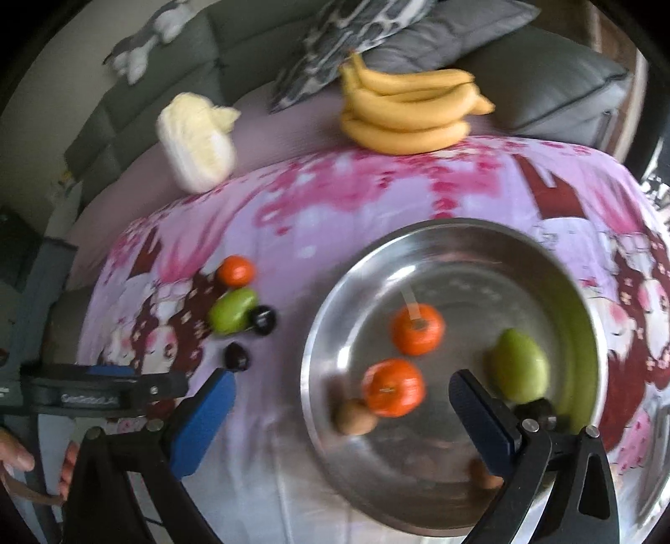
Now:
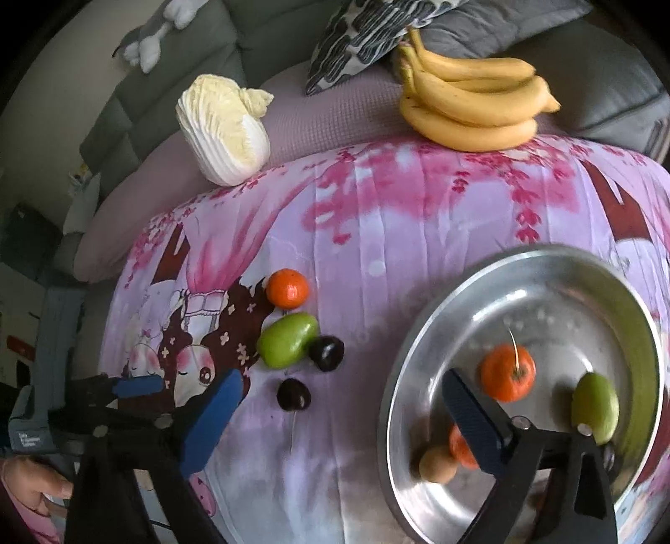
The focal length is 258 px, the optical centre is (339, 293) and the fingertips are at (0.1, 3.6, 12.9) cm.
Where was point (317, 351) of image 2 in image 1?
[255, 318]
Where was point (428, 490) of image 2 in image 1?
[348, 441]
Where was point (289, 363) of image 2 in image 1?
[233, 331]
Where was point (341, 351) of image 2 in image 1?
[274, 317]
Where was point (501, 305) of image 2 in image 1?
[413, 274]
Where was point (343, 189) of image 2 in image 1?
[289, 192]
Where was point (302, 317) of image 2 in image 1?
[245, 292]
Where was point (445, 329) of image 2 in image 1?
[357, 294]
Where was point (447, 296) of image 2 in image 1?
[355, 264]
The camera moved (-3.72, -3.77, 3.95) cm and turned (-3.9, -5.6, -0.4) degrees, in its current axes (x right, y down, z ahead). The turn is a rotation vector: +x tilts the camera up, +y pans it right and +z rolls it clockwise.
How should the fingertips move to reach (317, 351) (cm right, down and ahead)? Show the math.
Same point in image 1: (255, 318)
Lens distortion: small
Without the rotation = (255, 318) rotated by (3.9, 5.6, 0.4) degrees = (282, 299)
Parallax in y = 299 - 351 = -52 px
Pixels from centre = 299 - 293 = 6 px
Depth = (focal length * move down - pixels from centre * move ahead) / parallax = (258 * (-3.77) - 6 * 3.95) / (-52) = (-972.66 - 23.7) / (-52) = -996.36 / (-52) = 19.2 cm
Right of the camera = (x - centre x) * depth / focal length = (317 - 339) * 19.2 / 258 = -1.6 cm
Down from the camera = (y - centre y) * depth / focal length = (351 - 293) * 19.2 / 258 = 4.3 cm
Offset = (right, down, depth) - fingertips = (-1.6, 4.3, 19.2) - (0.1, 3.6, 12.9) = (-1.7, 0.7, 6.3) cm
Between the fingers? no
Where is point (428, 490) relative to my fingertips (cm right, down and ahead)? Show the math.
Same point in image 1: (348, 441)
Lens distortion: too large to triangulate
Depth by eye: about 13.1 cm
Right of the camera: about 6.1 cm
Down from the camera: about 13.6 cm
Offset = (right, down, depth) - fingertips = (6.1, 13.6, 13.1) - (0.1, 3.6, 12.9) = (6.0, 10.0, 0.2) cm
Between the fingers? no
